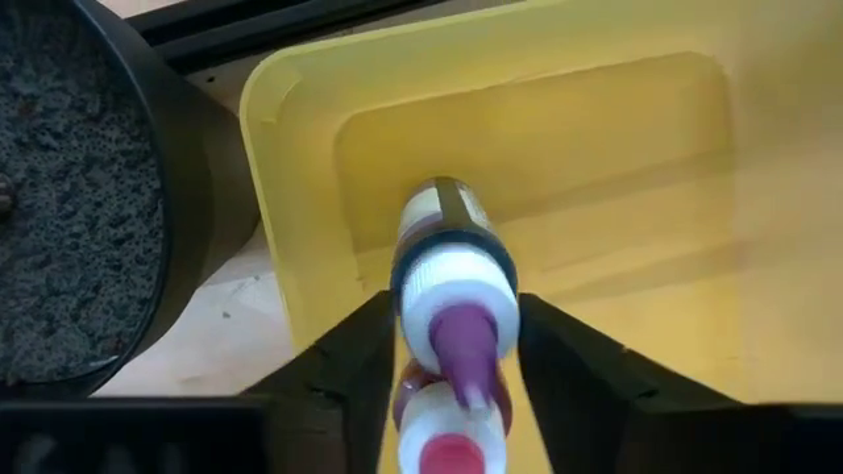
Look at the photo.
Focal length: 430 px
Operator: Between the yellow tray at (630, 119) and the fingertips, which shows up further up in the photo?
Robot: the yellow tray at (630, 119)
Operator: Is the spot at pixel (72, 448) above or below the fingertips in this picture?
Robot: below
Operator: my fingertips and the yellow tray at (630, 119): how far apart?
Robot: 12.4 cm
